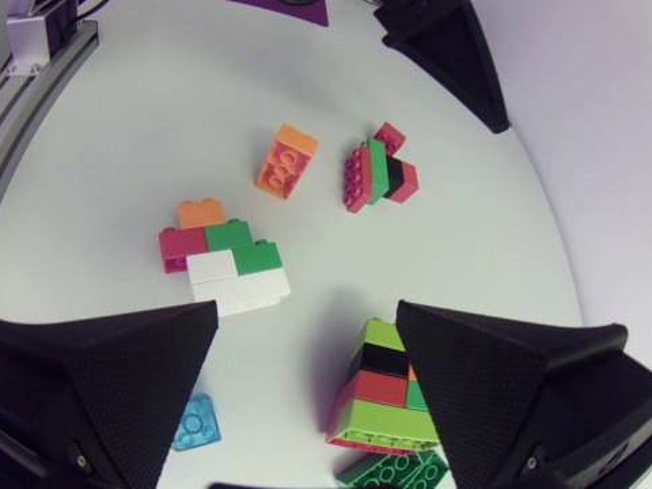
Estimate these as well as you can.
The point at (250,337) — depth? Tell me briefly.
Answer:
The depth is 8.3 inches.
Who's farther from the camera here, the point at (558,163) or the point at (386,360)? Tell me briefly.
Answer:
It's the point at (558,163).
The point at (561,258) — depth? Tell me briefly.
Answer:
About 19.5 inches.
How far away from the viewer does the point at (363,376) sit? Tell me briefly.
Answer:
Roughly 6.8 inches.
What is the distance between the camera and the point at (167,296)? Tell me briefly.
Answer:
Looks like 7.7 inches.
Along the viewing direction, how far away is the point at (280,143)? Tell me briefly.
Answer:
Depth: 8.4 inches.
